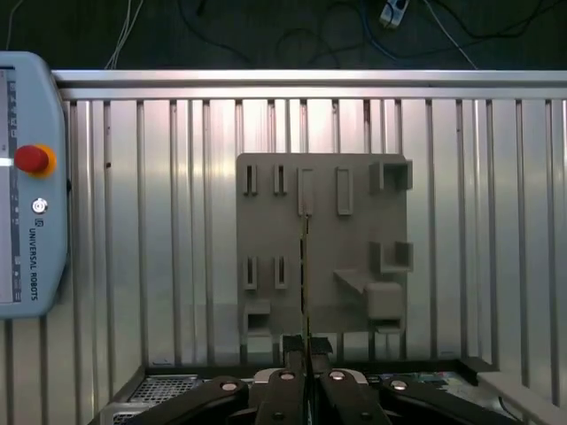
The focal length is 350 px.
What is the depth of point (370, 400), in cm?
10.0
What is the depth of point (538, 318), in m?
0.441
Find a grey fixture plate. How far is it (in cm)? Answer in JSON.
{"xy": [354, 240], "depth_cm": 42.5}
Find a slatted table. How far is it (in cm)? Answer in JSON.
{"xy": [159, 221], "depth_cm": 42.2}
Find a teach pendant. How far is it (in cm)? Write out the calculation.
Location: (32, 186)
Opposite edges: (34, 54), (34, 316)
Apparent span = 316 - 54 = 262 px
Actual span ~ 28.9 cm
Depth = focal length * actual span / apparent span = 350 * 28.9 / 262 = 38.6 cm
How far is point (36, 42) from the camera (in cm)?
125.9
